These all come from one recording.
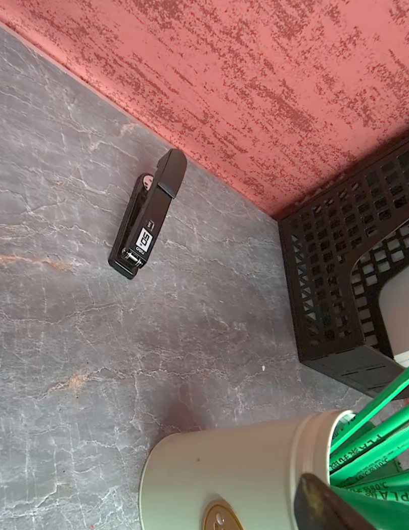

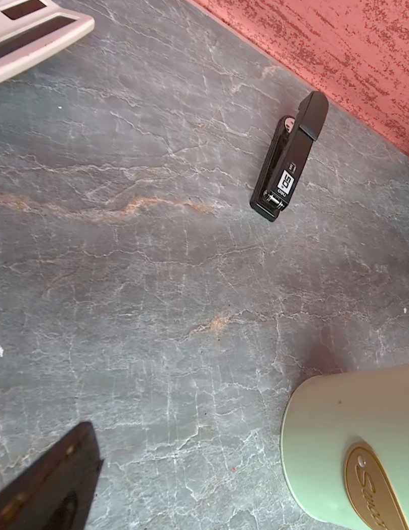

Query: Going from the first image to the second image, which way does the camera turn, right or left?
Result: Left.
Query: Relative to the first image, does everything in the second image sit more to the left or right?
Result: Right.
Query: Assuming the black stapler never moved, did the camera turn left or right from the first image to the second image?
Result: Left.
